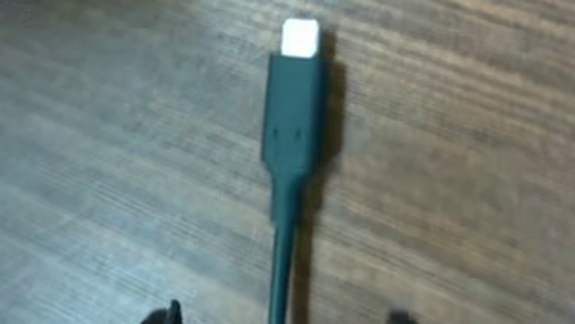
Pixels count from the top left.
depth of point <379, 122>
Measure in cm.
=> The depth is 12.1 centimeters.
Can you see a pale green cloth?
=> No
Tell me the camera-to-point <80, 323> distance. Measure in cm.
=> Its depth is about 15.1 centimeters.
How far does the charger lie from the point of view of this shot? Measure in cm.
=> That's 12.1 centimeters.
